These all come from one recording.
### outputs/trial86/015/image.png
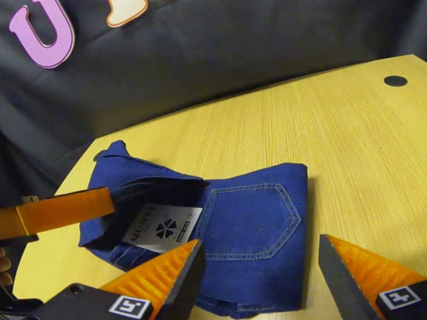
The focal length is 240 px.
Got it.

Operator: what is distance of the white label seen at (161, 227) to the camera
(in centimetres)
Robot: Somewhere near 32.3 centimetres.
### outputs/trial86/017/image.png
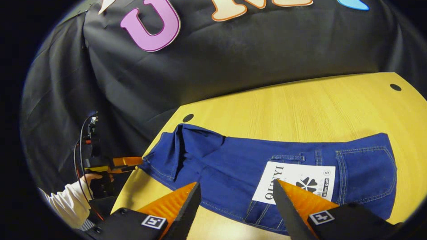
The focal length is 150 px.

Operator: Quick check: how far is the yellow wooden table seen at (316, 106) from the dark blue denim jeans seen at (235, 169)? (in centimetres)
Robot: I get 30.1 centimetres.
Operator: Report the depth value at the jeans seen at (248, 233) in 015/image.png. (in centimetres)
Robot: The jeans seen at (248, 233) in 015/image.png sits about 25.3 centimetres away.
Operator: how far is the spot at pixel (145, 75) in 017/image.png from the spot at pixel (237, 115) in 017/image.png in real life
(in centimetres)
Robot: Around 44.7 centimetres, point to point.
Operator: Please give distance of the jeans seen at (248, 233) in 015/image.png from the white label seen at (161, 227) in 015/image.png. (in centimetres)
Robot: Looks like 13.5 centimetres.
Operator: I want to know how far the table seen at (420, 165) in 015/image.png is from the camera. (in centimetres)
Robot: Depth: 23.8 centimetres.
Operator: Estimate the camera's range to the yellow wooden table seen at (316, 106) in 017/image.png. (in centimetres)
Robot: Looks like 33.5 centimetres.
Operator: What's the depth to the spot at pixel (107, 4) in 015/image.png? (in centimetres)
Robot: 42.2 centimetres, roughly.
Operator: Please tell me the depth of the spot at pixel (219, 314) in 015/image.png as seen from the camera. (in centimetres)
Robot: It's 21.7 centimetres away.
